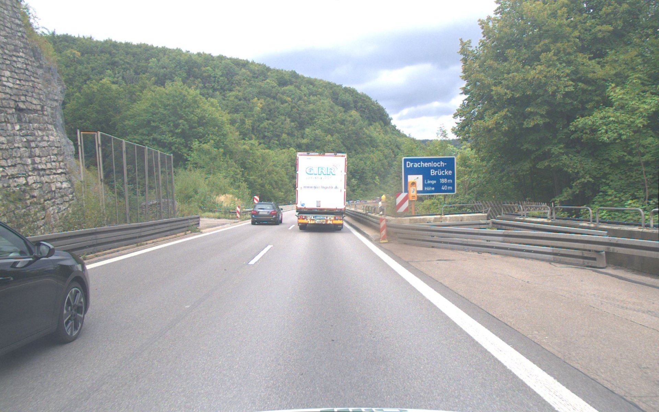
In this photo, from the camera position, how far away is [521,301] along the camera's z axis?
862 cm

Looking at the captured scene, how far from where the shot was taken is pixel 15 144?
47.3 ft

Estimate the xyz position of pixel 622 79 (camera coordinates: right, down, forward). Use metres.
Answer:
(10.65, -4.34, 20.53)

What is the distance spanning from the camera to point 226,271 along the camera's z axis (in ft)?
39.4

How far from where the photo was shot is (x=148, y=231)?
20314mm

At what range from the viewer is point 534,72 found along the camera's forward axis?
1995 centimetres

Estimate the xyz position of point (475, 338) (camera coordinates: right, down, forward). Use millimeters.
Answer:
(1590, 1466, 6283)

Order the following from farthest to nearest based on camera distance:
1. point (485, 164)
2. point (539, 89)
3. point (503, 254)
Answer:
1. point (485, 164)
2. point (539, 89)
3. point (503, 254)

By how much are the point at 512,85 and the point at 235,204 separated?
33.6 meters

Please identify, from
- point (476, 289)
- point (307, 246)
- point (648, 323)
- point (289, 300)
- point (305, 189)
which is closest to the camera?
point (648, 323)

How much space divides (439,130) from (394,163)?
471cm

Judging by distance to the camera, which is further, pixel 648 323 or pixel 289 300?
pixel 289 300

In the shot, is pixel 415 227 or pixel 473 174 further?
pixel 473 174

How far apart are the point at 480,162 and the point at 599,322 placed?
84.6 feet

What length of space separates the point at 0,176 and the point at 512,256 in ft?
43.0

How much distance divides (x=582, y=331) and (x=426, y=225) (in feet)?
42.2

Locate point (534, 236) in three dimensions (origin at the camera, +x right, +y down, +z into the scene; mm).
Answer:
(5263, 844, 14619)

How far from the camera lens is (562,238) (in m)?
13.7

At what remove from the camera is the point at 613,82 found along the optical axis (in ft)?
60.6

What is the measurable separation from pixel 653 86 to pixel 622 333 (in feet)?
57.4

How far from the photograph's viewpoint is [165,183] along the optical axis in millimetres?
25794

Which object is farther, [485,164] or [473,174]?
[473,174]

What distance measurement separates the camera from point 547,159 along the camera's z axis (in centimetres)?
2201
